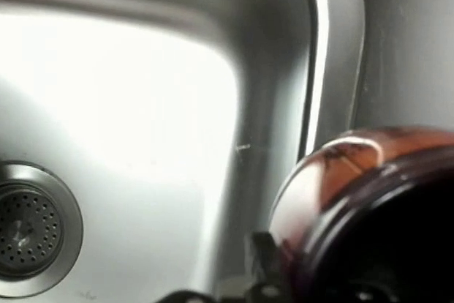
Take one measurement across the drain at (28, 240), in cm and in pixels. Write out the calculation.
Physical size: about 11.6 cm
Opposite edges: (12, 297), (49, 172)
Apparent size = sqrt((49 - 12)^2 + (297 - 172)^2) = 130 px
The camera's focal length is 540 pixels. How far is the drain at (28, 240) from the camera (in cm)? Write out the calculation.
Distance from the camera = focal length * physical size / apparent size = 540 * 11.6 / 130 = 48.2 cm
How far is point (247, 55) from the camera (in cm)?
45.7
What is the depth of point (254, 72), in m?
0.46
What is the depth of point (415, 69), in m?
0.34
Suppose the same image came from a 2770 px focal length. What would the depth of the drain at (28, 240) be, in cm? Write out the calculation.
Distance from the camera = focal length * physical size / apparent size = 2770 * 11.6 / 130 = 247.2 cm
